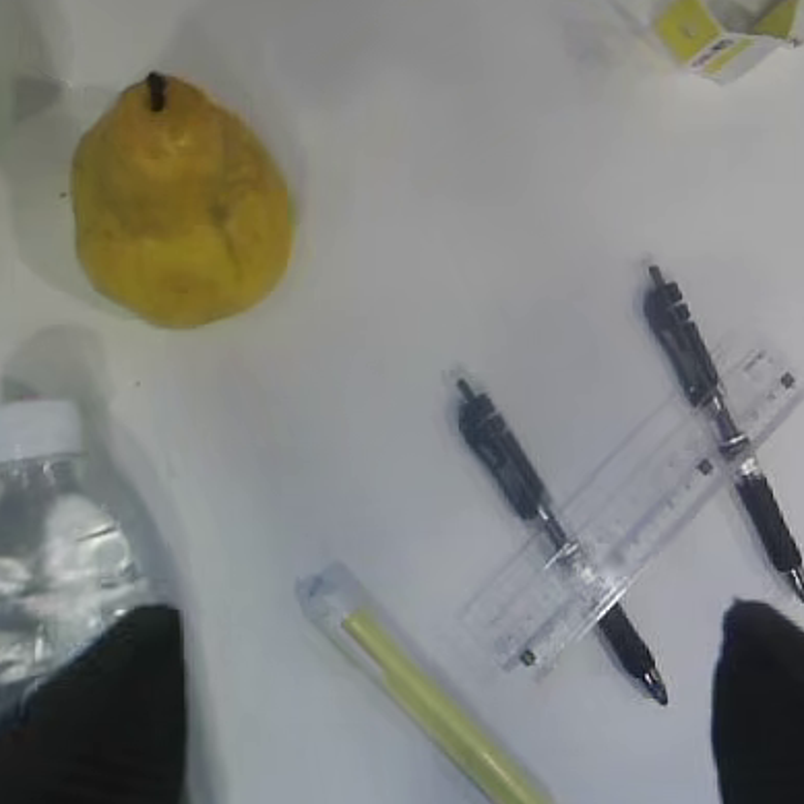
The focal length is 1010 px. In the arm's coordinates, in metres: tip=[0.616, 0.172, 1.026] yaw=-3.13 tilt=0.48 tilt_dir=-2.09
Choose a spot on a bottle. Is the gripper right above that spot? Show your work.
Bottle: at (52, 569)
Where the gripper would land: (266, 526)
Offset right in the image ~ -0.065 m
Offset up in the image ~ -0.008 m
Image right, in the arm's axes = (cos(yaw), sin(yaw)) = (cos(-3.13), sin(-3.13)) = (-1.000, -0.012)
Image up, in the arm's axes = (-sin(yaw), cos(yaw)) = (0.012, -1.000)
Move = offset right * image right + offset up * image up = -0.065 * (-1.000, -0.012) + (-0.008) * (0.012, -1.000) = (0.065, 0.009) m
Target = tip + move = (0.616, 0.172) + (0.065, 0.009) = (0.681, 0.181) m
Distance to move = sqrt(0.065**2 + 0.009**2) = 0.066 m
Lined up (within 0.02 m)? 0.066 >= 0.02, so no
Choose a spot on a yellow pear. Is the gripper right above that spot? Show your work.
Yellow pear: at (180, 197)
Where the gripper would land: (266, 526)
Offset right in the image ~ -0.031 m
Offset up in the image ~ 0.097 m
Image right, in the arm's axes = (cos(yaw), sin(yaw)) = (cos(-3.13), sin(-3.13)) = (-1.000, -0.012)
Image up, in the arm's axes = (-sin(yaw), cos(yaw)) = (0.012, -1.000)
Move = offset right * image right + offset up * image up = -0.031 * (-1.000, -0.012) + 0.097 * (0.012, -1.000) = (0.032, -0.097) m
Target = tip + move = (0.616, 0.172) + (0.032, -0.097) = (0.648, 0.075) m
Distance to move = sqrt(0.032**2 + (-0.097)**2) = 0.102 m
Lined up (within 0.02 m)? 0.102 >= 0.02, so no
